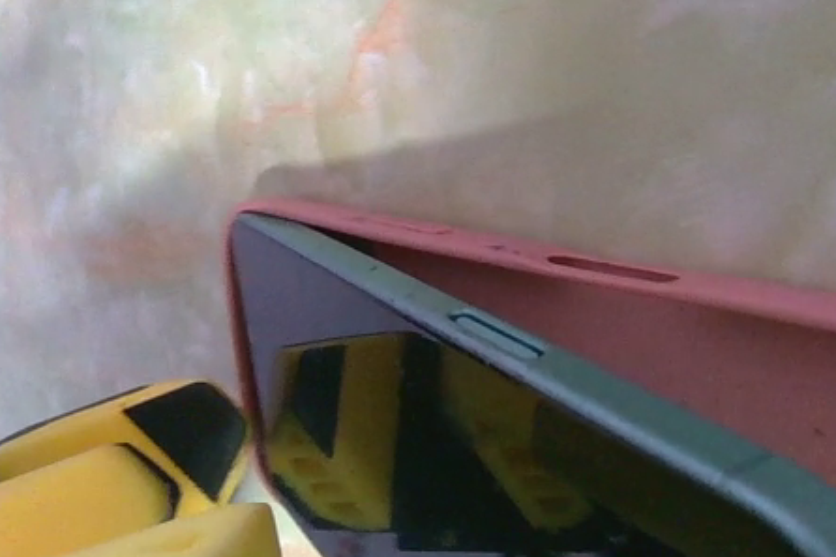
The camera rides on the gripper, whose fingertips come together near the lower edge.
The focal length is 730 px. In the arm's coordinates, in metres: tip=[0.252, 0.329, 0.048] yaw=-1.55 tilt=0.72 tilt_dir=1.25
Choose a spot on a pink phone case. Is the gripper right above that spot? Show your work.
Pink phone case: at (797, 361)
Going straight down, the gripper lands at: (515, 534)
Offset right in the image ≈ 0.023 m
Offset up in the image ≈ 0.019 m
Image right, in the arm's axes = (cos(yaw), sin(yaw)) = (cos(-1.55), sin(-1.55)) = (0.021, -1.000)
Image up, in the arm's axes = (-sin(yaw), cos(yaw)) = (1.000, 0.021)
Move = offset right × image right + offset up × image up = 0.023 × (0.021, -1.000) + 0.019 × (1.000, 0.021) = (0.019, -0.023) m
Goal = tip + move = (0.252, 0.329) + (0.019, -0.023) = (0.271, 0.306) m
Length of the move = √(0.019² + (-0.023)²) = 0.030 m
Lined up (within 0.02 m)? 0.030 ≥ 0.02, so no
